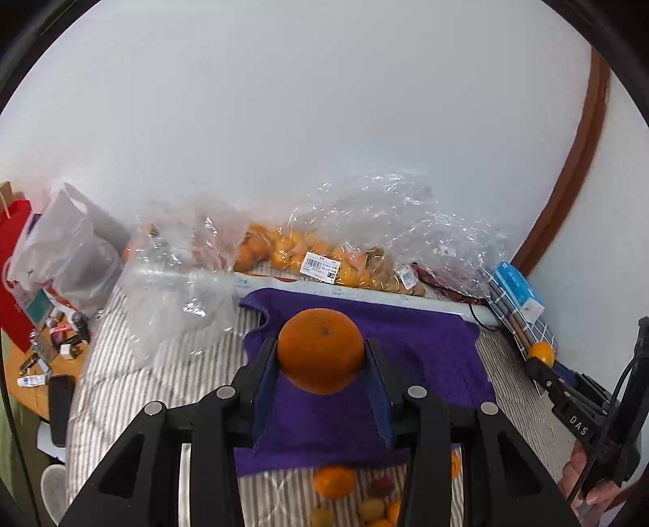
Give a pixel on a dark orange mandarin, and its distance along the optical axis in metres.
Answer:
(320,349), 0.102 metres

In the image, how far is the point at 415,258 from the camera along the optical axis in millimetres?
425

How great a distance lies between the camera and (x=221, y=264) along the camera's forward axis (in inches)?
11.80

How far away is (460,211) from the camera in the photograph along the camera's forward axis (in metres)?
0.48

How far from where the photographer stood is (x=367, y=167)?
1.295 ft

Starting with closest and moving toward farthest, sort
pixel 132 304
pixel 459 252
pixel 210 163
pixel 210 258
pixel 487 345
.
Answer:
1. pixel 132 304
2. pixel 210 258
3. pixel 210 163
4. pixel 487 345
5. pixel 459 252

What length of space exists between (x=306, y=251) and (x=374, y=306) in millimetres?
141

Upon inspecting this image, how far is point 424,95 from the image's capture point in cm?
30.7

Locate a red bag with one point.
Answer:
[9,236]

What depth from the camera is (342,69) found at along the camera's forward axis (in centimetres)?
27.4

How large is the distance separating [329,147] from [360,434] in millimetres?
410

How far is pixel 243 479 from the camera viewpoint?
178mm

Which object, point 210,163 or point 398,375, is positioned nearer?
point 398,375

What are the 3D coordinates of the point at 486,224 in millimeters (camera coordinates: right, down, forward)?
(369, -125, 459)

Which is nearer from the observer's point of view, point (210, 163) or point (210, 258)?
point (210, 258)

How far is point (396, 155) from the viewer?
1.266 ft

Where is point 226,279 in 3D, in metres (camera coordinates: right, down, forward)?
(-0.121, -0.002, 0.306)

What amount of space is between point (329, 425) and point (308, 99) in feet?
1.44

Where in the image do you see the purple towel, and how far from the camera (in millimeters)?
(426, 348), 349 millimeters

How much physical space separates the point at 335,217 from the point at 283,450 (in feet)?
1.17
